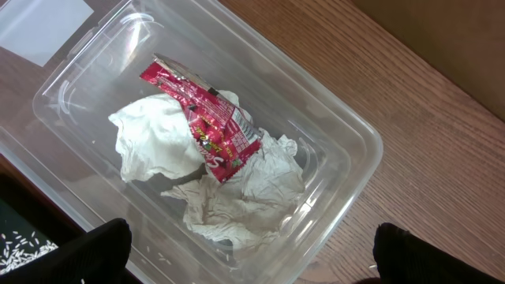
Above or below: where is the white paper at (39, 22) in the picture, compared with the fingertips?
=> above
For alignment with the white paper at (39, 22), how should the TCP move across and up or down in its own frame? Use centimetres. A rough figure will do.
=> 20 left, 7 up
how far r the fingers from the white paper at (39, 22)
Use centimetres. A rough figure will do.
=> 29
